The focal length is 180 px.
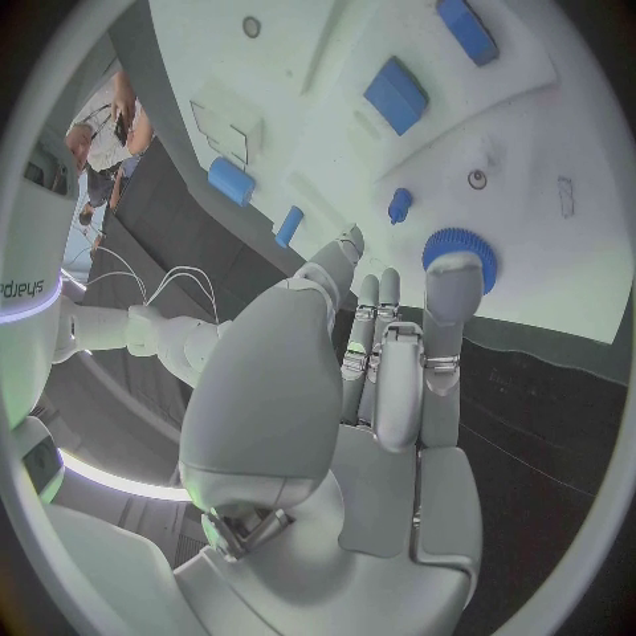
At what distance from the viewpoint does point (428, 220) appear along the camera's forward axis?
4.33 inches

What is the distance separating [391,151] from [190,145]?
0.33 meters

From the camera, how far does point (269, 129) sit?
0.12 meters

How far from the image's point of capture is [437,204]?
0.10 meters

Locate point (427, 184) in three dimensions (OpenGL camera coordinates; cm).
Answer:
(6.6, 6.7, -8.9)

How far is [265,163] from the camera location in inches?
6.58

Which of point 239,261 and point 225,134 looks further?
point 239,261

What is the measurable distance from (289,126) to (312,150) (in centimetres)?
2.4

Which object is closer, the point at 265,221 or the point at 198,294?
the point at 265,221

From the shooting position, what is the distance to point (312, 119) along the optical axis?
9.4cm

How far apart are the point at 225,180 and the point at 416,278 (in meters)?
0.26

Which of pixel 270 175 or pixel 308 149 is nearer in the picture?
pixel 308 149

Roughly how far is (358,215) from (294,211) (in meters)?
0.08

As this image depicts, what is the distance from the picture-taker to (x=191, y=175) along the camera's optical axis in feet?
1.11

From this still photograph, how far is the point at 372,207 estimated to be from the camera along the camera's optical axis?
0.445 ft

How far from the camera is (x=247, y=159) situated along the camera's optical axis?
14.1 centimetres

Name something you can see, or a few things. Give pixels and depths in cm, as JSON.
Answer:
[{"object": "blue gear", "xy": [464, 245], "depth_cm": 9.2}]

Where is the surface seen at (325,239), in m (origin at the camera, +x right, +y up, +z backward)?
(0.006, 0.083, -0.225)
